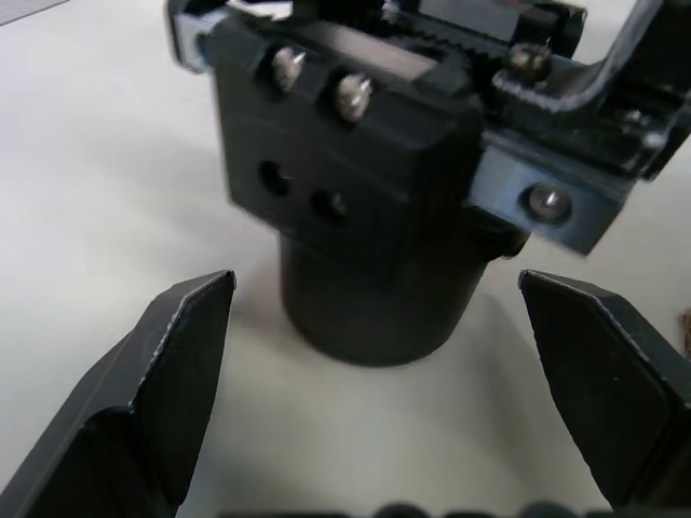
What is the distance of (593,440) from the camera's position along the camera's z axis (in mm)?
73

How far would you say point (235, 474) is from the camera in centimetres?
8.0

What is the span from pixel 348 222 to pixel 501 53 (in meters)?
0.04

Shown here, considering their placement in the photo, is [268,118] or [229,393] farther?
[229,393]

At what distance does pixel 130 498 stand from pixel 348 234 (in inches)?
1.95

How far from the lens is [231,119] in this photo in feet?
0.22

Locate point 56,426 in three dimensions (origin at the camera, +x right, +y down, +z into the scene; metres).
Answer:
(-0.038, 0.022, 0.055)

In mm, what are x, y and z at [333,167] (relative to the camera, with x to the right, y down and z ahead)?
(-2, -12, 61)

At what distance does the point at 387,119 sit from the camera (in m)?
0.06

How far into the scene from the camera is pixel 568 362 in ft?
0.26

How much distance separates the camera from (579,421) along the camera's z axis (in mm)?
77

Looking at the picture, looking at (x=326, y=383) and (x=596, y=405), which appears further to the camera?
(x=326, y=383)

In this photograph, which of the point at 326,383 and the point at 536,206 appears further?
the point at 326,383

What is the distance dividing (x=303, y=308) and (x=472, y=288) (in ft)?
0.12

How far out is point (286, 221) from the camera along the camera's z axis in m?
0.07

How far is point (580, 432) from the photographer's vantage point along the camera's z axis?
76 millimetres

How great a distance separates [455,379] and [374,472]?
0.090 feet

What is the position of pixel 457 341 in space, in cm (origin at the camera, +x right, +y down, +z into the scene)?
(2.7, 2.1, 10.2)

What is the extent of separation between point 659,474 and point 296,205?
6.6cm

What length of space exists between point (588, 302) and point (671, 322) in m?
0.06

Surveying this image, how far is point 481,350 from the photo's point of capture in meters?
0.10
